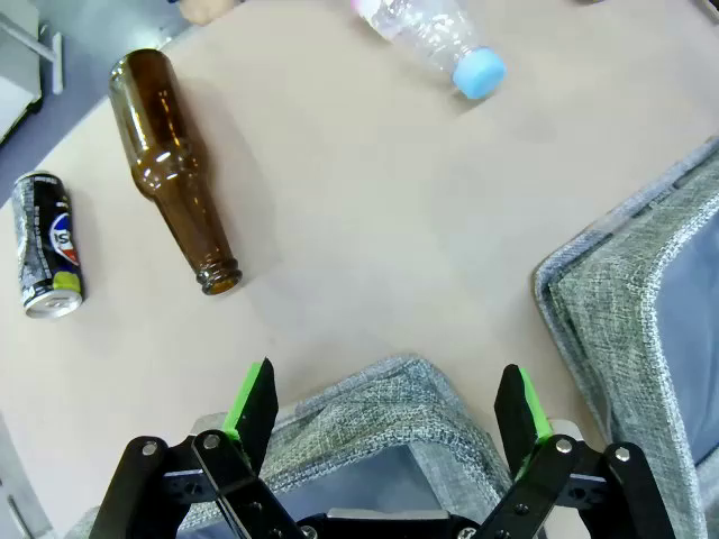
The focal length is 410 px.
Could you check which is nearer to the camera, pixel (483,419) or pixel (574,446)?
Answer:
pixel (574,446)
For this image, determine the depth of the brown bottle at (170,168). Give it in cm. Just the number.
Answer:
21.0
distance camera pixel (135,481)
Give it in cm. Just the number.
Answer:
7.6
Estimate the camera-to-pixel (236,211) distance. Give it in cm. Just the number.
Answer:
23.8
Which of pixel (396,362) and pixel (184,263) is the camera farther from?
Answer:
pixel (184,263)
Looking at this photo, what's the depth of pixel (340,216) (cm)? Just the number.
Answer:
23.6
